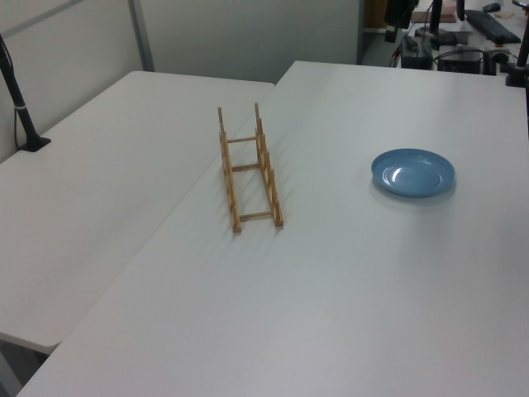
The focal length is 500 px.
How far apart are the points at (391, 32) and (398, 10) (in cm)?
5.3
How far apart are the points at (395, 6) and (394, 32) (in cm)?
6.2
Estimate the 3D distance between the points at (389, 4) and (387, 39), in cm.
7.5
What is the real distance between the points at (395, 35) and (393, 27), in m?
0.02
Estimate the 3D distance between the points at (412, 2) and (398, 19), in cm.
7.9
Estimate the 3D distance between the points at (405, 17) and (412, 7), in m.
0.03
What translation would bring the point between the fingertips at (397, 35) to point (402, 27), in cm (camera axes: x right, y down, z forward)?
2.0, -2.6, 2.9
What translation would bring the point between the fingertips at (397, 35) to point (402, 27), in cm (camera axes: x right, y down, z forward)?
1.9, -2.6, 3.0
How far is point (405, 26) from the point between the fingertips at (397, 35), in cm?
4.4
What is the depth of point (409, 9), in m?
1.08
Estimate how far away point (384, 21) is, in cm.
100.0
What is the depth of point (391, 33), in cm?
102.4
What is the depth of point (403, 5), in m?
1.01
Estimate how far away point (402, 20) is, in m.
1.10
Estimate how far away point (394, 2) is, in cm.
97.6
